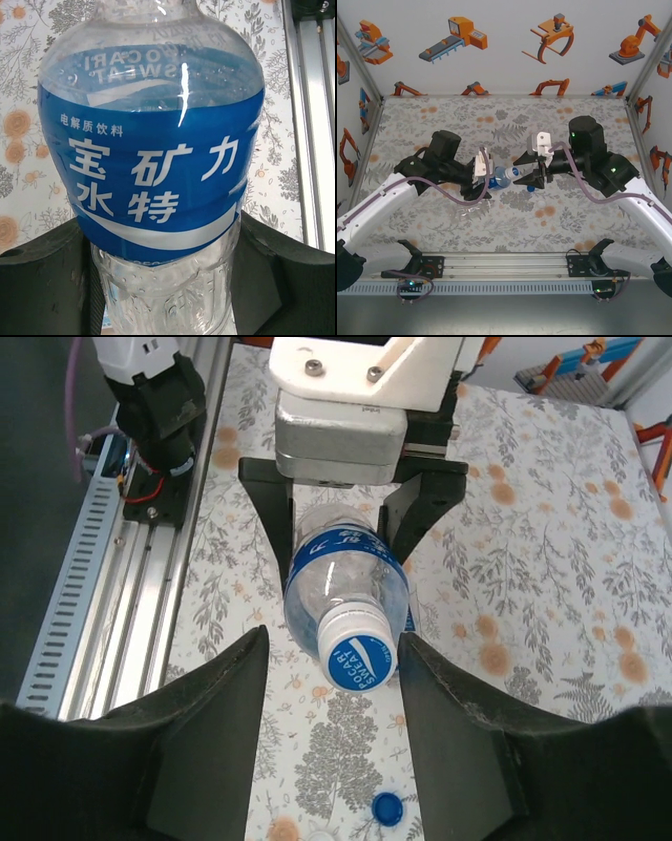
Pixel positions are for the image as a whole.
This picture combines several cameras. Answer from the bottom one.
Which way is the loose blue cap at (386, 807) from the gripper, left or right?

Right, as far as I can tell.

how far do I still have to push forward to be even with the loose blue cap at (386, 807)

Something like 17mm.

